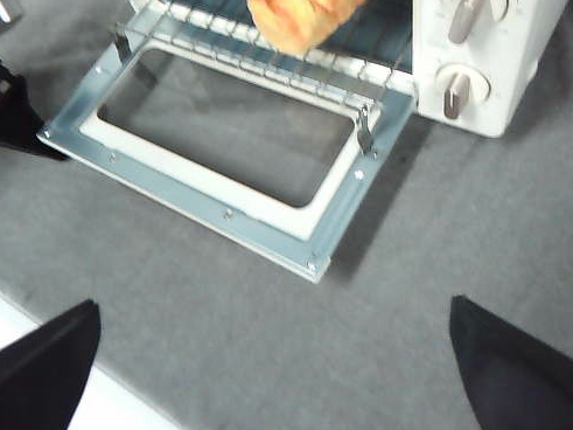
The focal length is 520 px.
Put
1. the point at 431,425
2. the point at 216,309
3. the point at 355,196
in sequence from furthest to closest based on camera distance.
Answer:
1. the point at 216,309
2. the point at 355,196
3. the point at 431,425

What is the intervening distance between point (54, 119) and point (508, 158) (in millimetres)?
393

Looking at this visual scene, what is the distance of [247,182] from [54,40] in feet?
1.01

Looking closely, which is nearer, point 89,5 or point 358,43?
point 358,43

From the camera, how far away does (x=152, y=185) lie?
1.410 ft

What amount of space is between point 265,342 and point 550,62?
1.069 feet

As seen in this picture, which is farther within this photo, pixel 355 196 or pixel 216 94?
pixel 216 94

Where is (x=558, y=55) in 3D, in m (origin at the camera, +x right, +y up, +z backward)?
(0.227, 0.133, -0.440)

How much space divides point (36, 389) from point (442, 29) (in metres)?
0.30

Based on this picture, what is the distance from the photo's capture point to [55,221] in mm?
477

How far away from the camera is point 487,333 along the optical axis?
4.10 inches

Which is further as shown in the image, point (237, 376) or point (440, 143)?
point (440, 143)

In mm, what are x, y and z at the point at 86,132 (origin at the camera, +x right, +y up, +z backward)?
(-179, 74, -467)

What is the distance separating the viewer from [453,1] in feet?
0.97

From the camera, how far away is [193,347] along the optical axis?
0.40m

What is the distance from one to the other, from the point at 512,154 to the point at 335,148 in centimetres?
13.9

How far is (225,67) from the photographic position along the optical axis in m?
0.49

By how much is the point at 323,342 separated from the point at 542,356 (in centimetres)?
29.8

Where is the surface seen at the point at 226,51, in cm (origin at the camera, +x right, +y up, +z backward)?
(-5.5, 15.0, -47.7)

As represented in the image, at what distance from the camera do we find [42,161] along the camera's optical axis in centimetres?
50.9

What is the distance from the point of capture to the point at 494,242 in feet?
1.28

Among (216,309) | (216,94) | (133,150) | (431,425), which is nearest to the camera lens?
(431,425)

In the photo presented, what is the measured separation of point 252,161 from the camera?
18.17 inches
